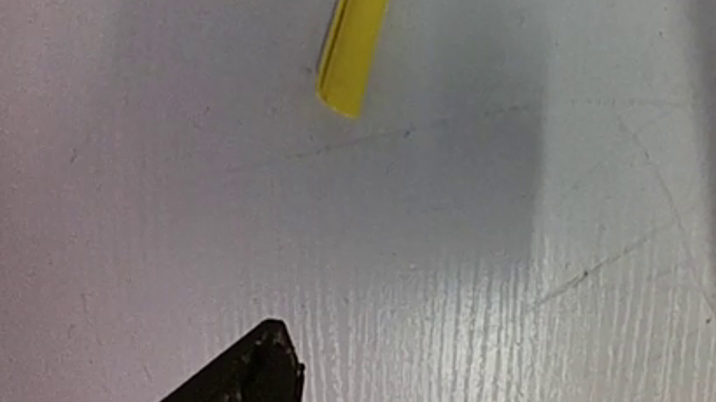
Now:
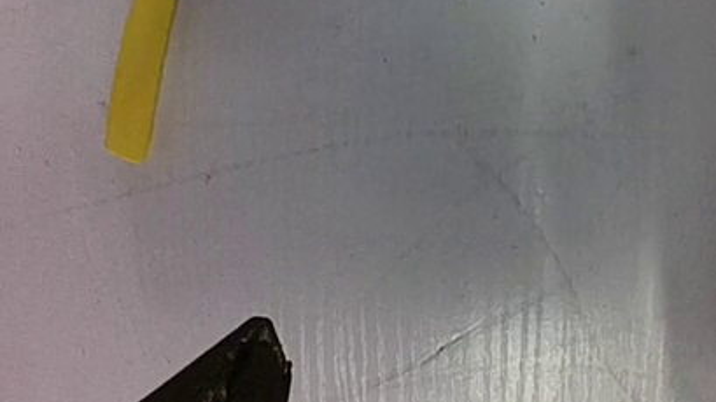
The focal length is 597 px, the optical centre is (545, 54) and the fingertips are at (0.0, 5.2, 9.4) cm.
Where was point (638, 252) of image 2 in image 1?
out of view
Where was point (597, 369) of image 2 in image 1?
[694, 290]
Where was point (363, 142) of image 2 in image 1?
[538, 107]
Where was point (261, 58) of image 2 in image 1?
[460, 38]
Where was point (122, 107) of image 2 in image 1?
[343, 70]
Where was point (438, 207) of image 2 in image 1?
[591, 158]
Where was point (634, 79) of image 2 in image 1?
out of view
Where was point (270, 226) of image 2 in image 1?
[460, 173]
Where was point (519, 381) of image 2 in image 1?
[640, 299]
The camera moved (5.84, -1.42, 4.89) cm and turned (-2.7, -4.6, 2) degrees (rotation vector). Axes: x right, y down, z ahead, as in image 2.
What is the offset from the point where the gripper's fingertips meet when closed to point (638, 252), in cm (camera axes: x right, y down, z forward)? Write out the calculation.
Same point in image 1: out of view, so can't triangulate
Estimated depth ~ 15.4 cm
Right of the camera ~ 2.5 cm
Down from the camera ~ 5.4 cm
Offset = (right, down, depth) - fingertips = (2.5, 5.4, 15.4) - (0.0, 5.2, 9.4) = (2.5, 0.2, 6.0) cm
Between the fingers? no
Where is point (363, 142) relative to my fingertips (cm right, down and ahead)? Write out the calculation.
Same point in image 1: (538, 107)
Lens distortion: small
With the camera's turn undone = (538, 107) rotated by (2.7, 4.6, -2) degrees = (587, 78)
Shift in x = 587 - 363 = 224 px
Pixels from centre = 587 - 545 = 42 px
Depth = (focal length * move right - pixels from centre * move ahead) / shift = (597 * 5.84 - 42 * 4.89) / 224 = (3486.48 - 205.38) / 224 = 3281.1 / 224 = 14.6 cm
Right of the camera ~ -4.6 cm
Down from the camera ~ 2.2 cm
Offset = (right, down, depth) - fingertips = (-4.6, 2.2, 14.6) - (0.0, 5.2, 9.4) = (-4.6, -3.0, 5.2) cm
Between the fingers? no
